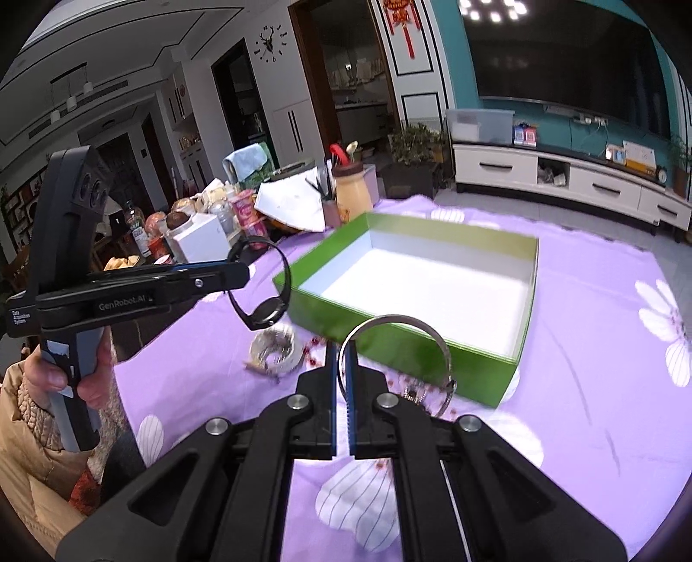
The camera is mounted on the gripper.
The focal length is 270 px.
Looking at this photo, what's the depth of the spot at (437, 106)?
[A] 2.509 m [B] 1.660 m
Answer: B
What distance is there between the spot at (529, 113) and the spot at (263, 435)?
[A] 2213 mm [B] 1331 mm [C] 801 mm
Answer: A
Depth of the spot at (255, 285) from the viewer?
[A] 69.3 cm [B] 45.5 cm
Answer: B
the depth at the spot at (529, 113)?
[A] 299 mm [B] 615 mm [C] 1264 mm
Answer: C
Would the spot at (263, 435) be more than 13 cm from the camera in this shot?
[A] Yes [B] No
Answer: B
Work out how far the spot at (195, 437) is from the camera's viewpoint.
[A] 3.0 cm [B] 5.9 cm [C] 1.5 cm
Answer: B
